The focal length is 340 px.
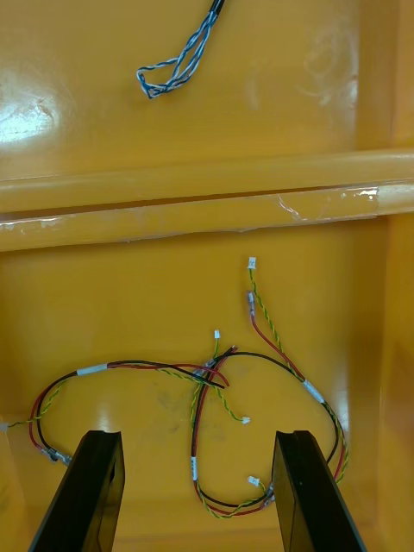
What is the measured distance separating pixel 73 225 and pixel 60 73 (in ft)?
0.36

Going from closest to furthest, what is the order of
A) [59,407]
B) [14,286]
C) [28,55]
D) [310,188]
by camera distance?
[310,188] → [28,55] → [14,286] → [59,407]

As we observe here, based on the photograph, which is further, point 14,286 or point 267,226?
point 14,286

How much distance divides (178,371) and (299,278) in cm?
11.4

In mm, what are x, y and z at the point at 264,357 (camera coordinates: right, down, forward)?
(49, 62, 257)

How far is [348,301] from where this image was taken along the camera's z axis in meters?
0.25

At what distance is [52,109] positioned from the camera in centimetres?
21.4

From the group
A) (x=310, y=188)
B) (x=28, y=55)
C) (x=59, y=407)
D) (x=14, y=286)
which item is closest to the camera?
(x=310, y=188)

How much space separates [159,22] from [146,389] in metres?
0.25

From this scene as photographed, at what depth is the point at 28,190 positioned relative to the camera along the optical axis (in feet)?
0.54

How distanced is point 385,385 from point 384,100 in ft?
0.66

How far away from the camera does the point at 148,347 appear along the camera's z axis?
0.833ft

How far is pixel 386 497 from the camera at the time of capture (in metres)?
0.28

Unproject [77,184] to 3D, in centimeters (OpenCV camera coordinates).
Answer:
(-5.9, -4.4, 16.4)

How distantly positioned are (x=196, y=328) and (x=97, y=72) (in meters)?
0.18

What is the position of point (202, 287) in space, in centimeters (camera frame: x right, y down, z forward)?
(0.2, 0.8, 24.3)

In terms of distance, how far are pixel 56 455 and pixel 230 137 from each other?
27.6 cm

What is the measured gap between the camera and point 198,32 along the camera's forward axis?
0.660ft

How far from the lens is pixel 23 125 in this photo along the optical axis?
217 mm

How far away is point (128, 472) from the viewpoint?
11.10 inches

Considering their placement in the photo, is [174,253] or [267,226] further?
[174,253]

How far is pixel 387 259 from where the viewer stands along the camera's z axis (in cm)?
23.6

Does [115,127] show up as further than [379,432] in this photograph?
No
